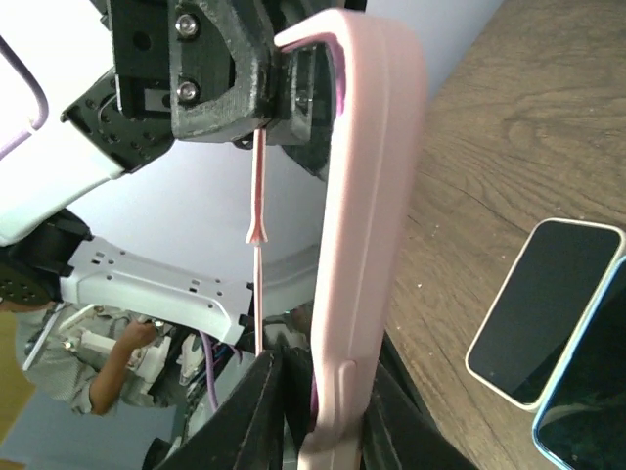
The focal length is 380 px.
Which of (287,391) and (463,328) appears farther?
(463,328)

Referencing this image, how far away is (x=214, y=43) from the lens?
125 mm

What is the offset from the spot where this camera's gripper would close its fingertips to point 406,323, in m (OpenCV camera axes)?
(0.108, 0.067, 0.341)

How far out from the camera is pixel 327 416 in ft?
0.221

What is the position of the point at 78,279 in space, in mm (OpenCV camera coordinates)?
(-236, 45, 385)

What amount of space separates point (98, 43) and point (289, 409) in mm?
659

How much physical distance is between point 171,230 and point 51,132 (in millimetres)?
475

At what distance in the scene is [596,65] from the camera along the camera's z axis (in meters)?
0.379

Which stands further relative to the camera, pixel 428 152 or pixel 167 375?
pixel 167 375

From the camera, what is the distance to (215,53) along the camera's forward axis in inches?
4.98

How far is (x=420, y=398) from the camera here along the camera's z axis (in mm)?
371

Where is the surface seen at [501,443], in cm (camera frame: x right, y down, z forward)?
(14.4, 15.8, 28.7)

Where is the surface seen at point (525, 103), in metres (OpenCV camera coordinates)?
(0.250, -0.153, 0.440)

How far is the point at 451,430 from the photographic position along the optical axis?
32.7 cm

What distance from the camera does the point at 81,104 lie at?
243 mm

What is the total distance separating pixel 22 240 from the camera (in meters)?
0.364

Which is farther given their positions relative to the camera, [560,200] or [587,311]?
[560,200]

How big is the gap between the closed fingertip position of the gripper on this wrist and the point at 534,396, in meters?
0.251

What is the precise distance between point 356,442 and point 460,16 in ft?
2.487

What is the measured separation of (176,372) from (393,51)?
1497 mm

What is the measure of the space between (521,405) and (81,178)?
37.6 cm

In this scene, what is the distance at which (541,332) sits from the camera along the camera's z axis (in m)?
0.289

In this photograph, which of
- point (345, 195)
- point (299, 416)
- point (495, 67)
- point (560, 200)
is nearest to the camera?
point (345, 195)

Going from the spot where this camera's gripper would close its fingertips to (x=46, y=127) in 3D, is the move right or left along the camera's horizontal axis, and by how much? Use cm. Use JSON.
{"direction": "left", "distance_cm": 19.1}

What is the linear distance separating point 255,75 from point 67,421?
3049 mm

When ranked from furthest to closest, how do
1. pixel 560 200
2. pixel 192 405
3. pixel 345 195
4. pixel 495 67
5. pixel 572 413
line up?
pixel 192 405 → pixel 495 67 → pixel 560 200 → pixel 572 413 → pixel 345 195

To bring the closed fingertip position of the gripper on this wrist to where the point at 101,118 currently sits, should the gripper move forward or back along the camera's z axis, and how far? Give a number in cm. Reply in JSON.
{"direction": "forward", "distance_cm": 15.1}
